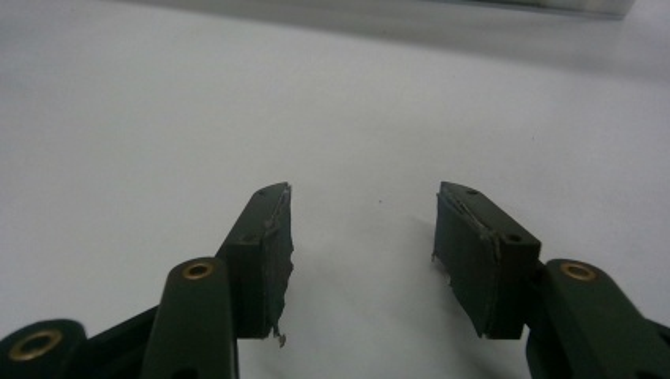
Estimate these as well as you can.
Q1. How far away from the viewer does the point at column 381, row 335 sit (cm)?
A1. 10.3

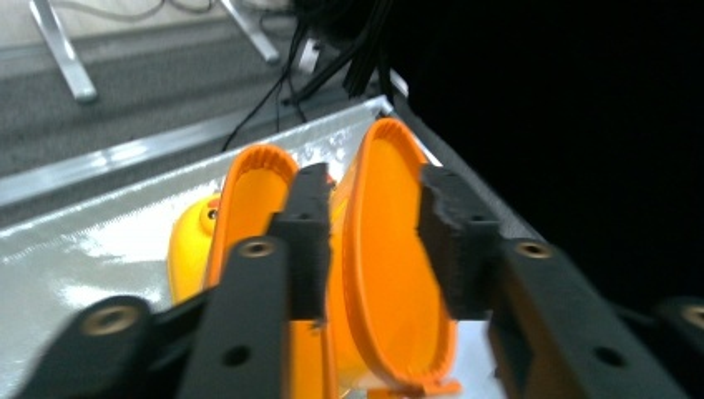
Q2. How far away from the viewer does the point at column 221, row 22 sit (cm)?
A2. 190.7

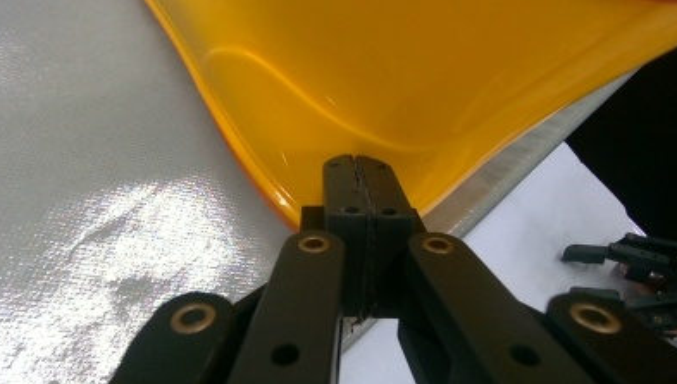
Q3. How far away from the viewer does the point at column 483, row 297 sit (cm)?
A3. 6.3

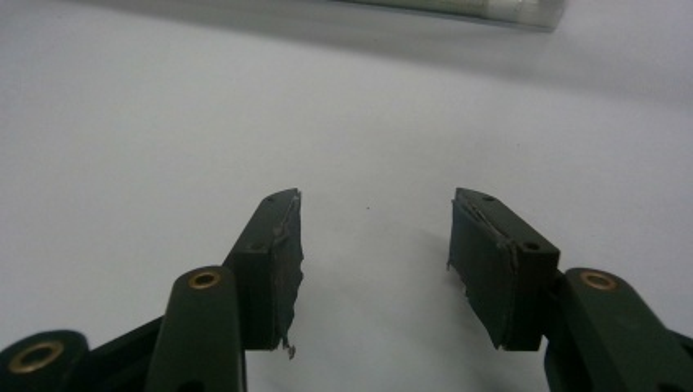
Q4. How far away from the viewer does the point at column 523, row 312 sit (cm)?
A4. 6.9

